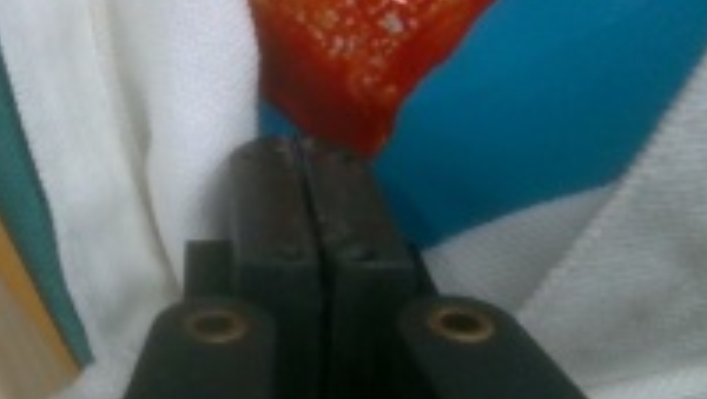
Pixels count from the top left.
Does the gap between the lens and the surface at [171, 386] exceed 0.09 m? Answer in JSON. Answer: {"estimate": false}
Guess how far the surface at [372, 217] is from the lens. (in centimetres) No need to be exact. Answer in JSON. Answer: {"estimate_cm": 9}
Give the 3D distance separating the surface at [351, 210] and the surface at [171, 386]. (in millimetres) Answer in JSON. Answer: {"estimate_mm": 34}
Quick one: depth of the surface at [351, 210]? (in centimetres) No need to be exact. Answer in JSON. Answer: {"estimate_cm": 9}
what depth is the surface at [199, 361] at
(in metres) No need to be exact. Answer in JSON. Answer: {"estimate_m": 0.07}
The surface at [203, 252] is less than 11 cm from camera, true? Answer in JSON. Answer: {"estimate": true}
